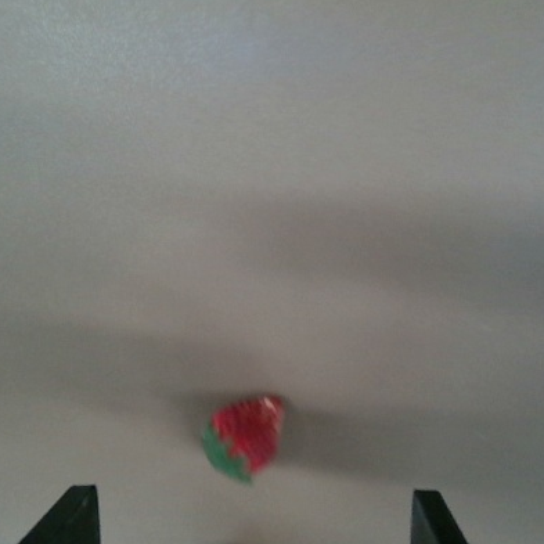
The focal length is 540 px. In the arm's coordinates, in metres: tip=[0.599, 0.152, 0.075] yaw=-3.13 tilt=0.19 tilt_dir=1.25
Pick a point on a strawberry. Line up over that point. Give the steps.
Strawberry: at (241, 438)
Going straight down, the gripper lands at: (280, 387)
Gap right in the image ≈ -0.015 m
Gap up in the image ≈ -0.014 m
Image right, in the arm's axes = (cos(yaw), sin(yaw)) = (cos(-3.13), sin(-3.13)) = (-1.000, -0.012)
Image up, in the arm's axes = (-sin(yaw), cos(yaw)) = (0.012, -1.000)
Move = gap right · image right + gap up · image up = -0.015 · (-1.000, -0.012) + (-0.014) · (0.012, -1.000) = (0.015, 0.014) m
New position = tip + move = (0.599, 0.152) + (0.015, 0.014) = (0.614, 0.166) m
Distance to move = √(0.015² + 0.014²) = 0.021 m
Lined up before the move (within 0.02 m)? 0.021 ≥ 0.02, so no
